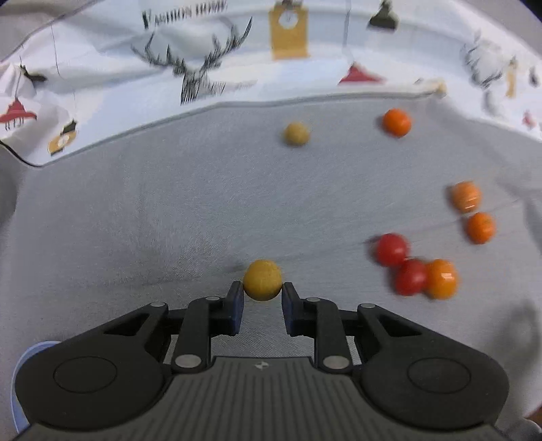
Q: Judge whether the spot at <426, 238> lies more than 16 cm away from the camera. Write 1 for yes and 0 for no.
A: 1
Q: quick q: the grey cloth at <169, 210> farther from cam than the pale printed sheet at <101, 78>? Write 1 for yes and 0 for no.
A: 0
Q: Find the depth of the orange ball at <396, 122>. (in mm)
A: 270 mm.
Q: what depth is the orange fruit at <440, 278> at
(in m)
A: 0.182 m.
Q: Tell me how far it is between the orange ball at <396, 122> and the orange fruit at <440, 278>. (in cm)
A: 20.0 cm.
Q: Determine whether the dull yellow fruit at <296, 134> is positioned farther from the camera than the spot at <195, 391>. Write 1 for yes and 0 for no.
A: 1
